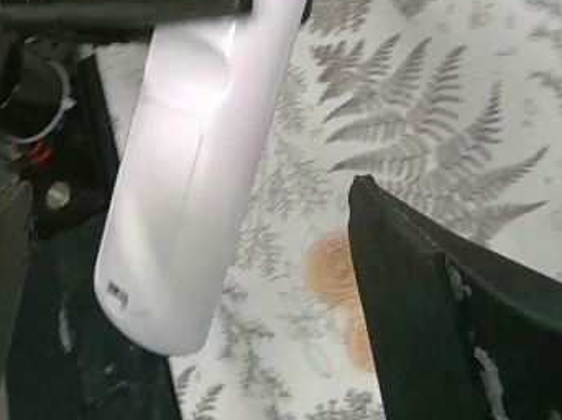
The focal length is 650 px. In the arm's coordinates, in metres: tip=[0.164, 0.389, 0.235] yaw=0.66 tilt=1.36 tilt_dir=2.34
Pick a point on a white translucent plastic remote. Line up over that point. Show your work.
White translucent plastic remote: pixel (216, 74)
Where the gripper would land: (399, 326)
Error right in the picture ≈ 0.002 m
Error up in the picture ≈ 0.037 m
Picture right, in the arm's axes = (cos(yaw), sin(yaw)) = (cos(0.66), sin(0.66)) = (0.790, 0.613)
Picture up, in the arm's axes = (-sin(yaw), cos(yaw)) = (-0.613, 0.790)
Move = error right × picture right + error up × picture up = 0.002 × (0.790, 0.613) + 0.037 × (-0.613, 0.790) = (-0.021, 0.030) m
Target = tip + move = (0.164, 0.389) + (-0.021, 0.030) = (0.143, 0.419) m
Distance to move = √((-0.021)² + 0.030²) = 0.037 m
Lined up to begin with (within 0.02 m)? 0.037 ≥ 0.02, so no
